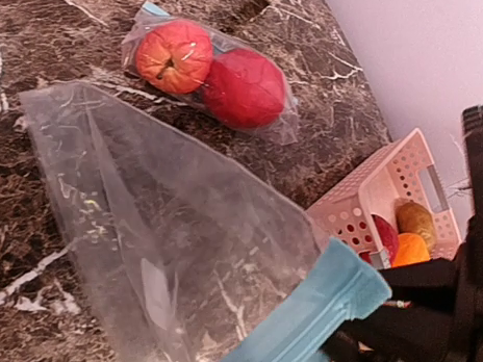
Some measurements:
Measure the width of the red fruit seen at <244, 93> from the image.
Answer:
70 millimeters.
Estimate the distance between the camera and the pink basket.
Answer:
521 millimeters.
